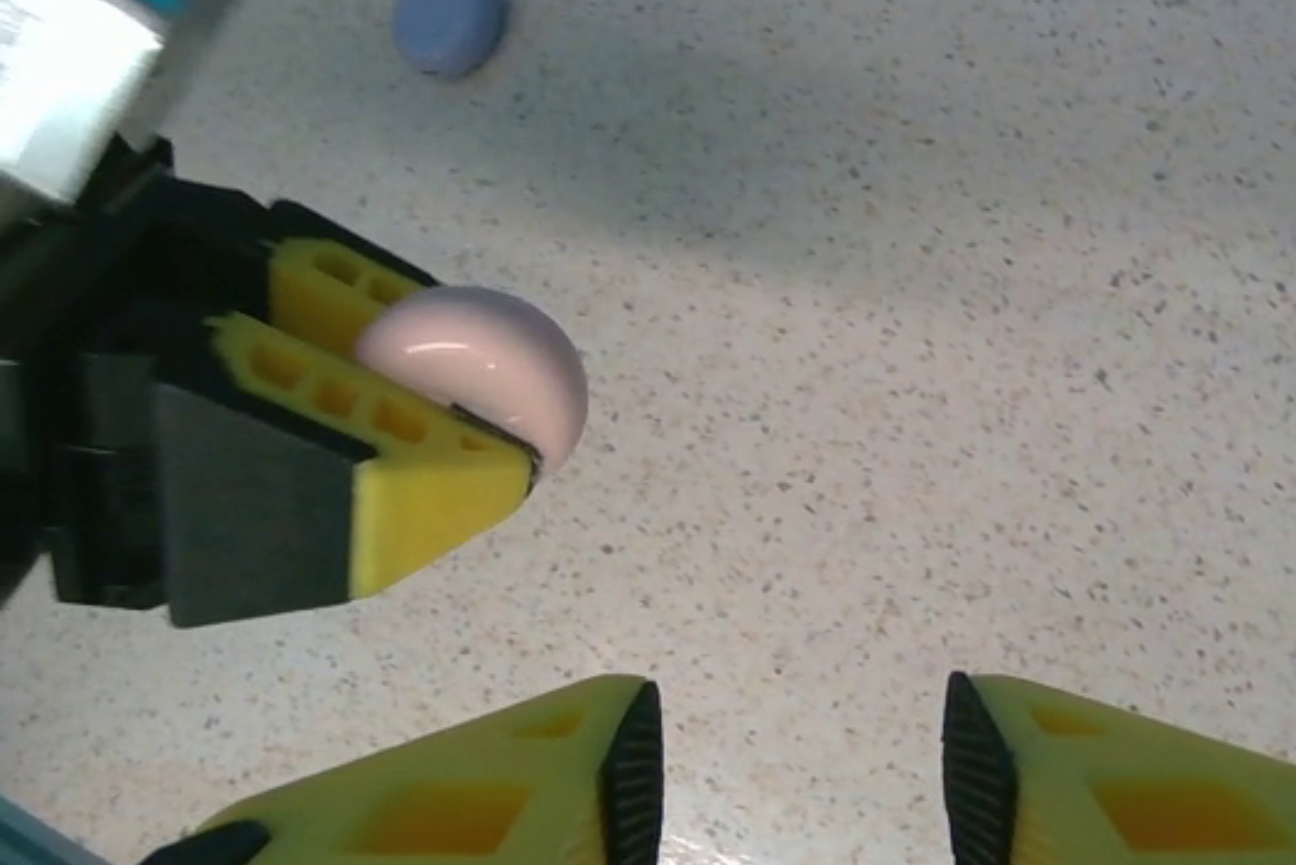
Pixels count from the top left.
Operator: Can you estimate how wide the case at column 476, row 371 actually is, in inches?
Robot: Just about 1.0 in.
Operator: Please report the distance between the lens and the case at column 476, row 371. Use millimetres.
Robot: Depth: 187 mm.
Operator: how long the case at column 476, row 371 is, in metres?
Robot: Roughly 0.042 m at its longest.
